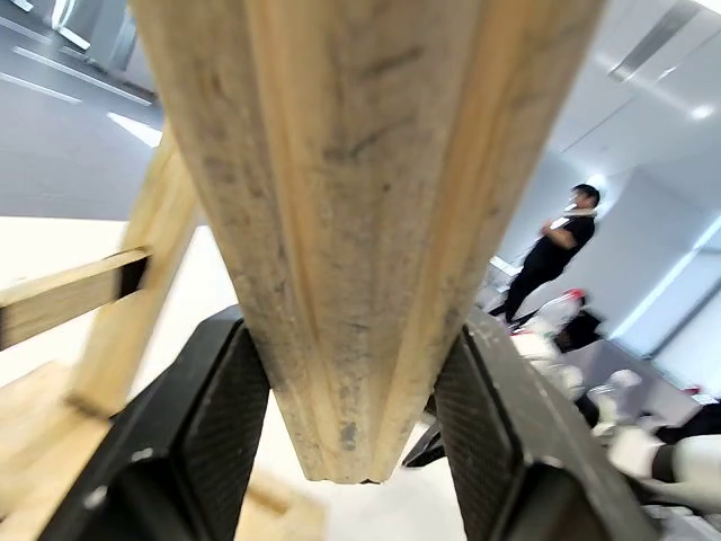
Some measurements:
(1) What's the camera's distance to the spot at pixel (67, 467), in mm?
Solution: The distance from the camera to the spot at pixel (67, 467) is 202 mm.
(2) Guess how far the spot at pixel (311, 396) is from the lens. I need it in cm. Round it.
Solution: Relative to the camera, the spot at pixel (311, 396) sits at a depth of 8 cm.
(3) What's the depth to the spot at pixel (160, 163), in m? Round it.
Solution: Measured from the camera, the spot at pixel (160, 163) is 0.22 m away.
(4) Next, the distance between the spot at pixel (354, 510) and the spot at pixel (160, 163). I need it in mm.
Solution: The segment joining the spot at pixel (354, 510) and the spot at pixel (160, 163) has a length of 323 mm.
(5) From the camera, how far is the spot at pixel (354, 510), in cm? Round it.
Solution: The spot at pixel (354, 510) sits 32 cm from the camera.
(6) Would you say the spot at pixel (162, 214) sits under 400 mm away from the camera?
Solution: yes
